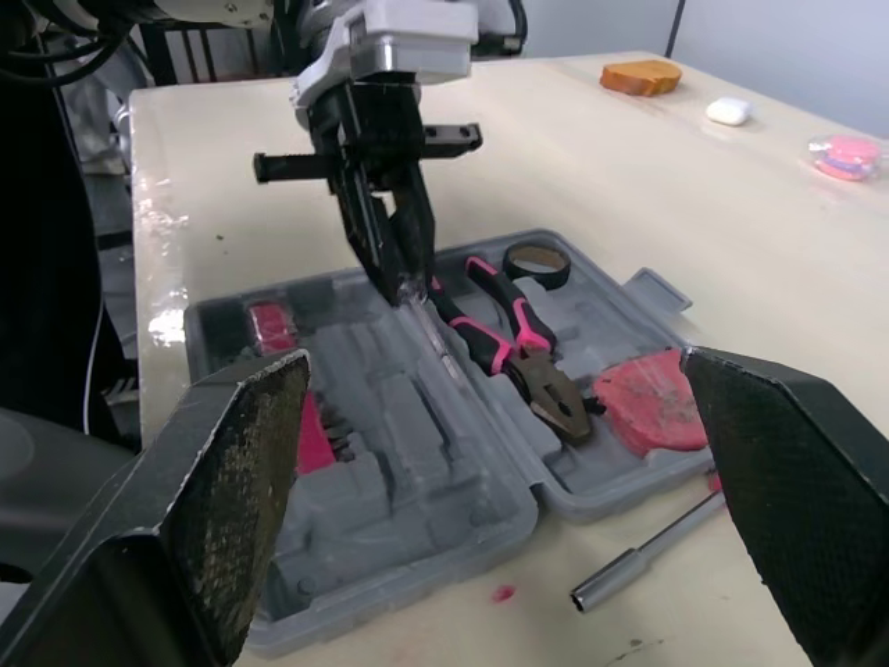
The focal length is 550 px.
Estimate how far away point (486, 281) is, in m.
0.341
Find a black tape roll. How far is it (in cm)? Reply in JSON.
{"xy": [522, 256], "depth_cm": 36.4}
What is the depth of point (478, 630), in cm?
19.8
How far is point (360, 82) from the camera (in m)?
0.229
